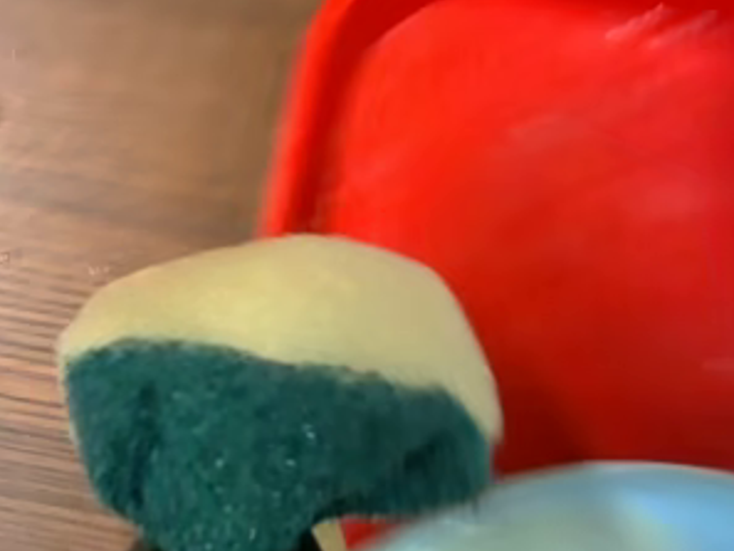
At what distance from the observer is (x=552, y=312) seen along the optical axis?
0.196 metres

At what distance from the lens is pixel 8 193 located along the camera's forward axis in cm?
17.9

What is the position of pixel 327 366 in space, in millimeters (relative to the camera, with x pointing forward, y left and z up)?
(81, 4, -9)

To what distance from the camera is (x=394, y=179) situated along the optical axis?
0.630 feet

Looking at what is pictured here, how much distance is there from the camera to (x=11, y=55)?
181 millimetres

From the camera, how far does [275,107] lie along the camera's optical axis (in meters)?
0.190

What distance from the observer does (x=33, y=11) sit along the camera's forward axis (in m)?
0.182

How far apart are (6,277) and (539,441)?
0.425 feet

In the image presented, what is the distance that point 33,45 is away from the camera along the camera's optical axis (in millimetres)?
182

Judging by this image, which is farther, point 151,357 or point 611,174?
point 611,174

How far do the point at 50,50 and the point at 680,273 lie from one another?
0.518 feet

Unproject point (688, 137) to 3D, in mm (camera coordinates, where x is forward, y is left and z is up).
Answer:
(204, -74, 33)

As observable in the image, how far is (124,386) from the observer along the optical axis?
0.253ft

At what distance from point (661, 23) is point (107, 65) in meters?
0.132

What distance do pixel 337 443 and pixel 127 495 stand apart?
22 millimetres

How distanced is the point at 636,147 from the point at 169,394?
0.155 m

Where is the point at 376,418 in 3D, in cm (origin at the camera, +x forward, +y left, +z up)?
(8.1, -0.1, -1.4)

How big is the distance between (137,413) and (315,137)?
0.395ft

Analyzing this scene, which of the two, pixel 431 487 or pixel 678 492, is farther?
pixel 678 492

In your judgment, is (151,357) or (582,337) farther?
(582,337)

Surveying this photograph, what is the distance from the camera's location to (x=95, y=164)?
0.182 metres
